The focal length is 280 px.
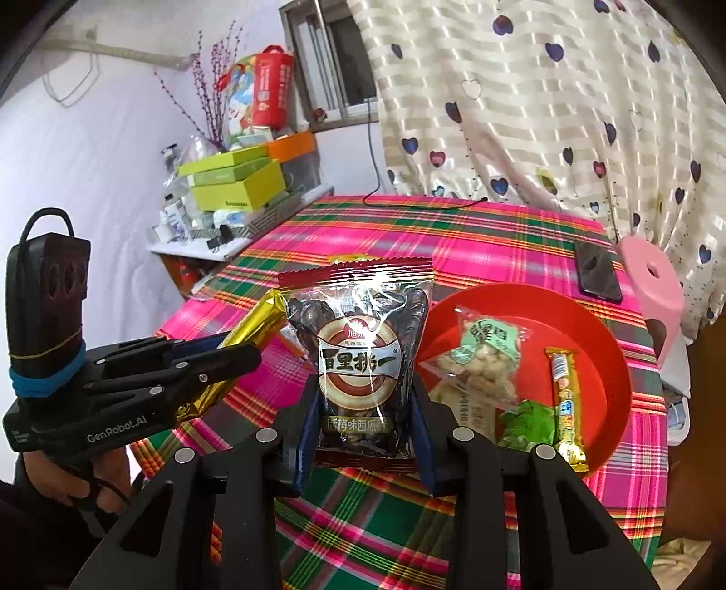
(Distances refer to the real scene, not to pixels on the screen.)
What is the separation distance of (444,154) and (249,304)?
2.030 feet

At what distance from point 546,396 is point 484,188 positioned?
0.609m

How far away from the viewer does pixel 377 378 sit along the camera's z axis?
103mm

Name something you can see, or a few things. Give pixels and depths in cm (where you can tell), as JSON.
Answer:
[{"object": "pink stool", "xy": [653, 281]}, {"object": "green-labelled nut packet", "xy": [480, 363], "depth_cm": 20.5}, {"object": "bowl", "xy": [608, 354]}, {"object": "green packet", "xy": [526, 422], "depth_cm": 16.4}, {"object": "black phone", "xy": [596, 272], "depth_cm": 31.6}, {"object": "small gold bar", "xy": [564, 404], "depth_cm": 17.9}]

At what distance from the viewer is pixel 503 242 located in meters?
0.435

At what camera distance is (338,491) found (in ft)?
0.643

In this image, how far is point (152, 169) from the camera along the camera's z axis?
0.849 metres

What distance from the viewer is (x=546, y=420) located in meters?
0.169

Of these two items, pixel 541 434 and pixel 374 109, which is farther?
pixel 374 109

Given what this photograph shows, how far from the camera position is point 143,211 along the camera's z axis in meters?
0.885

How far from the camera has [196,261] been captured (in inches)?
42.47

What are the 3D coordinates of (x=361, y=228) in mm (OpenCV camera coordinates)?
(-3, -166, 561)

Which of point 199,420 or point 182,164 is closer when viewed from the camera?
point 199,420

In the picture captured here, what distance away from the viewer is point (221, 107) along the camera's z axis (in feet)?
2.516

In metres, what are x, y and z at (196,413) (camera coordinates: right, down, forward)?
(-0.100, 0.063, 0.138)

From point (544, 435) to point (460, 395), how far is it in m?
0.079

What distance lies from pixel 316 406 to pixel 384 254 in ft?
1.267

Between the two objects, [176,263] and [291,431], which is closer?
[291,431]
